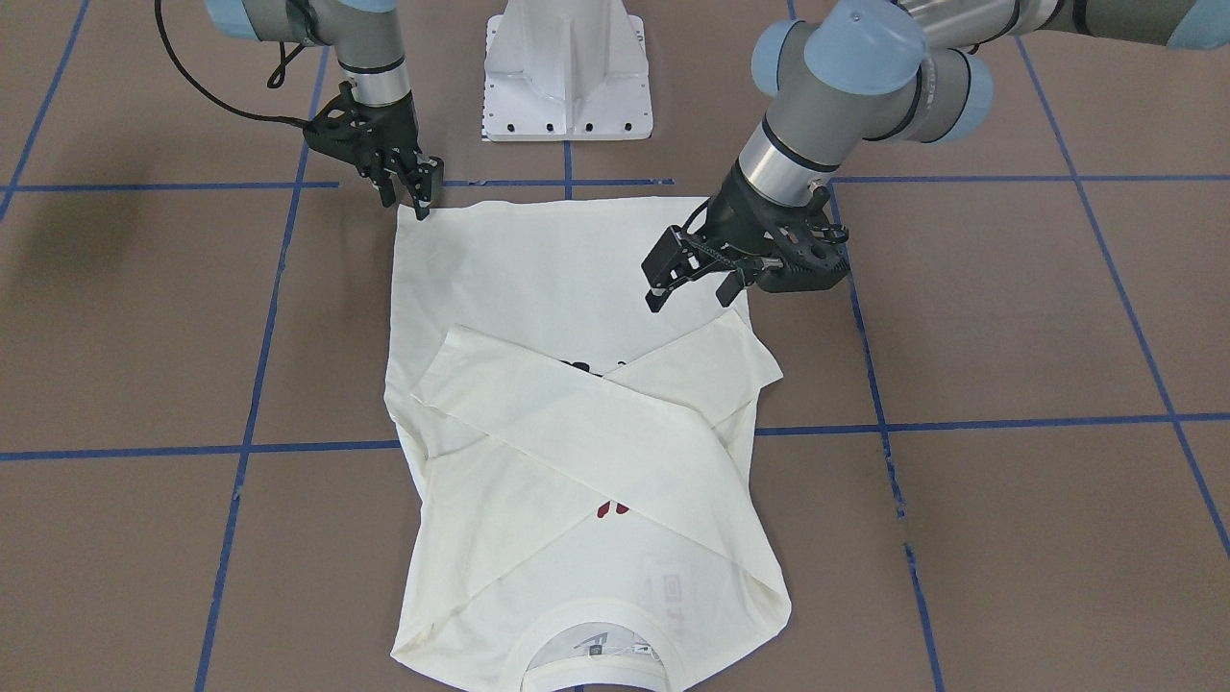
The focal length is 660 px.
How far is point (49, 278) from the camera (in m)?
0.893
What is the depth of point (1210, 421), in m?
0.884
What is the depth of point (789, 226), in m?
0.555
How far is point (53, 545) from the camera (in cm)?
75.3
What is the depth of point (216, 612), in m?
0.733
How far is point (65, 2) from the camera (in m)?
1.090
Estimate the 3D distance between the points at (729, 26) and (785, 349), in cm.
61.5
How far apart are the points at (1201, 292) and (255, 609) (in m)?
1.330
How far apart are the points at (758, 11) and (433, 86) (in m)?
0.586
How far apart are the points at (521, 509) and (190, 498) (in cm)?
39.0
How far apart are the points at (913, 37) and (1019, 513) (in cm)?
62.2
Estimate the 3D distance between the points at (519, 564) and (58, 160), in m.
0.902
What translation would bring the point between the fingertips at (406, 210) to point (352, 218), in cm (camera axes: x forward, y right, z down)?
2.1, -8.6, 0.7
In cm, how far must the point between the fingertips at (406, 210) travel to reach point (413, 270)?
9.0
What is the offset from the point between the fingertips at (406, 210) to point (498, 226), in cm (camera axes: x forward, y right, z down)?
1.0, 12.8, 2.0
